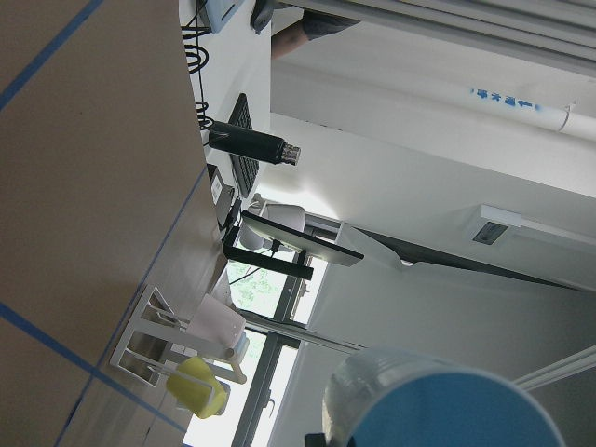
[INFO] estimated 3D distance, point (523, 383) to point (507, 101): 1.646 m
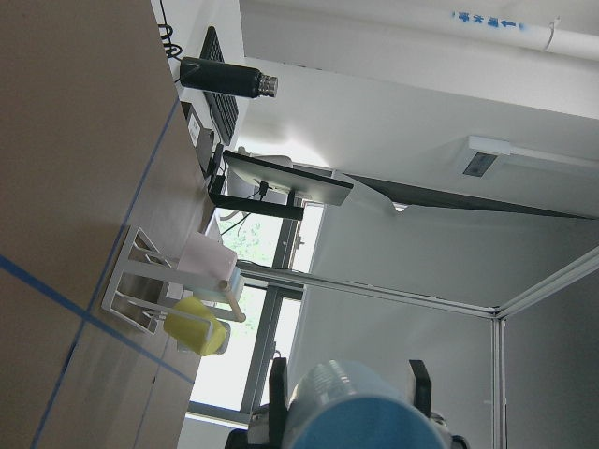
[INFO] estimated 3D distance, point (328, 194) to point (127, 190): 0.625 m
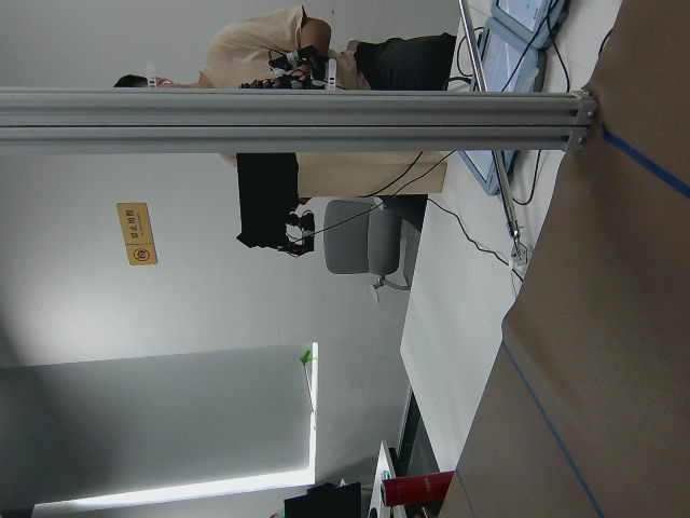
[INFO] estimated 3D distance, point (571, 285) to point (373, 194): 0.752 m
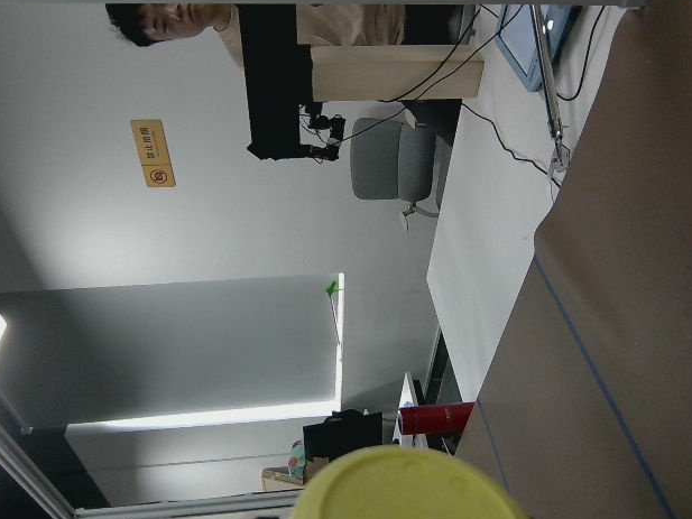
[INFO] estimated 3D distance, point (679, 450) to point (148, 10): 1.476 m
